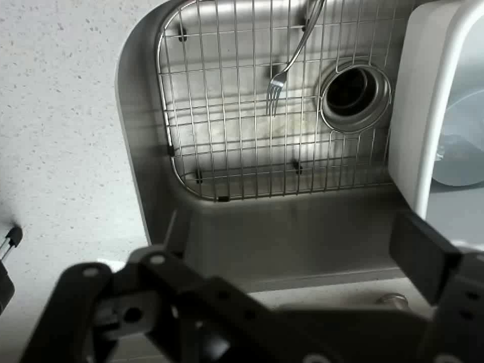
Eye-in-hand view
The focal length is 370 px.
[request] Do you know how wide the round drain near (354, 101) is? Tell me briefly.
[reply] It's about 4.8 inches across.
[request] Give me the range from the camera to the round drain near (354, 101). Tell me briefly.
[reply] About 25.4 inches from the camera.
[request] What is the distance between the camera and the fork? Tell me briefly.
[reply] The depth is 23.9 inches.
